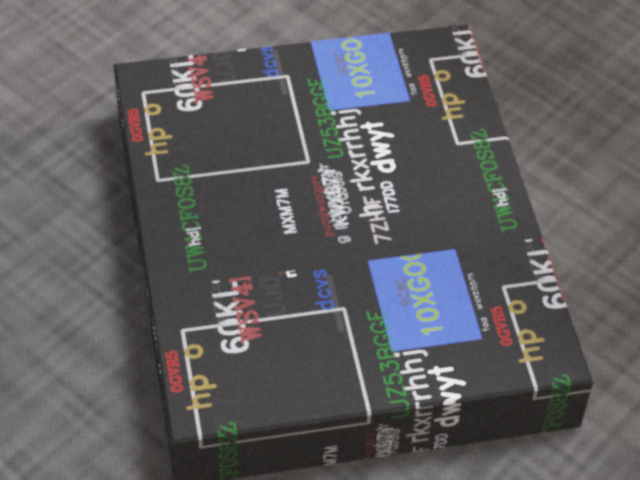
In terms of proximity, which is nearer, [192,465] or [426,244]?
[192,465]

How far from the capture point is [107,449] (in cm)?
44.9

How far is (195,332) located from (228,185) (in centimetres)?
5.4

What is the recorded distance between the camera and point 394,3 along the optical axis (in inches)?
22.19

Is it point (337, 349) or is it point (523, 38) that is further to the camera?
point (523, 38)

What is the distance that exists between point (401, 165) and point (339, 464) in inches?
3.69

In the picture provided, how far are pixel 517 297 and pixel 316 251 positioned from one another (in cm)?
5.8

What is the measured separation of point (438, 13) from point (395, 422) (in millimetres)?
179

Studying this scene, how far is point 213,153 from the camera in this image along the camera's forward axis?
0.486 meters

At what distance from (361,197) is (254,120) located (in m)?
0.044

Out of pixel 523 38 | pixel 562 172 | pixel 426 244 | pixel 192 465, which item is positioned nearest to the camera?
pixel 192 465

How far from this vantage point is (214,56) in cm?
51.1

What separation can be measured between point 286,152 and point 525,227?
0.245ft

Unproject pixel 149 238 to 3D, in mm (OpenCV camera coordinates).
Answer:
(-49, 0, 465)

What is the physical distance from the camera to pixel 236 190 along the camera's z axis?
0.477m

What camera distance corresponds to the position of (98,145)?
1.702 feet

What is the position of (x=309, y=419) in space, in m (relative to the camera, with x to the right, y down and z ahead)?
(-0.003, 0.047, 0.428)

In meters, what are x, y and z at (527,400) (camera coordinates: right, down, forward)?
(0.056, 0.043, 0.440)

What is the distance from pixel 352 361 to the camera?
440 mm

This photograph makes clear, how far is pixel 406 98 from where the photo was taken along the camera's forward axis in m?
0.502

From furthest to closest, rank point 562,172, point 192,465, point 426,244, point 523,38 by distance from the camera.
point 523,38
point 562,172
point 426,244
point 192,465

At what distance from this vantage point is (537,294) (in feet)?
1.497

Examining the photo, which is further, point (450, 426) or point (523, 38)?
point (523, 38)
